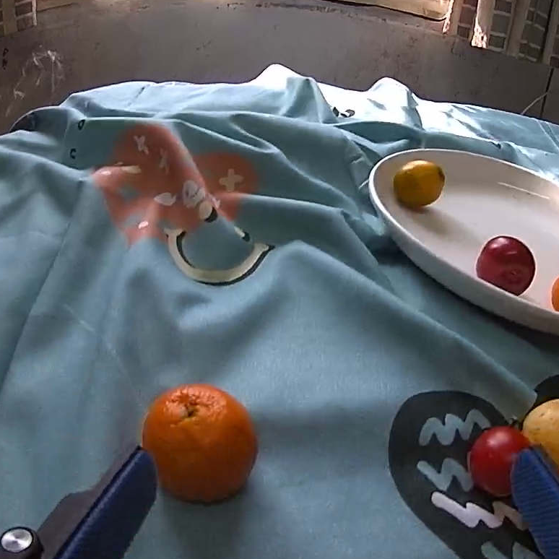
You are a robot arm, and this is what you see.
- To approach the orange located at 197,435 from the side away from the yellow fruit located at 418,184, do I come in from the right or left, in the camera view?
- Left
- Is `depth(the yellow fruit located at 418,184) - depth(the orange located at 197,435)` negative or positive?
- Positive
- Suppose the image were accidentally flipped horizontally. Would the yellow fruit located at 418,184 then show up to the left or right of the orange located at 197,435?
- Left
- Suppose someone stood far beyond both objects, looking straight back toward the camera. Which would be farther from them, the orange located at 197,435 or the yellow fruit located at 418,184?
- The orange
- If you pull the white plate located at 490,197 toward the centre of the photo, on which side of it are you, right or left?
- Left
